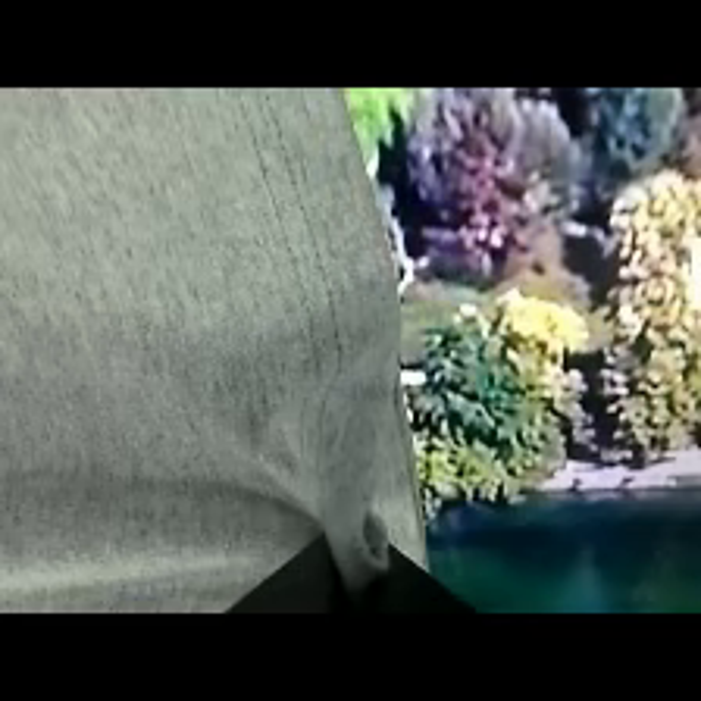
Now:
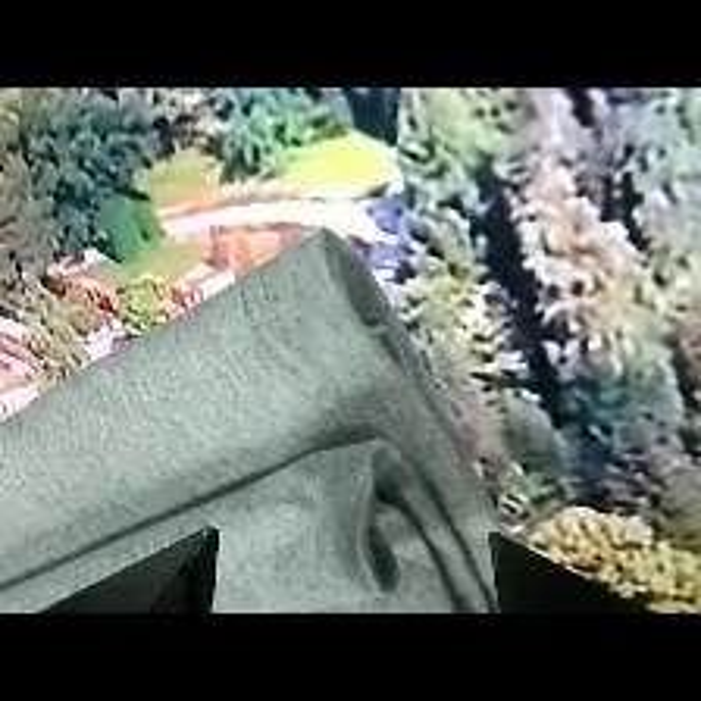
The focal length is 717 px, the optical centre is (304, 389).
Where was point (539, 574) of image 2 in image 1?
on the gripper
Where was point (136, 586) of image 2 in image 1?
on the gripper
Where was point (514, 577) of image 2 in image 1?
on the gripper
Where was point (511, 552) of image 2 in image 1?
on the gripper
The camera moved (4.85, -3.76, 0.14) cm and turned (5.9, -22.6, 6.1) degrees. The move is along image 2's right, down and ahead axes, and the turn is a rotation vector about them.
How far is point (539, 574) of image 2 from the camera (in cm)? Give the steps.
Match in image 1: it moves with the camera, so can't triangulate
Depth ~ 16.0 cm
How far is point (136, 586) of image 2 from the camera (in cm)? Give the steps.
Match in image 1: it moves with the camera, so can't triangulate
Depth ~ 15.0 cm
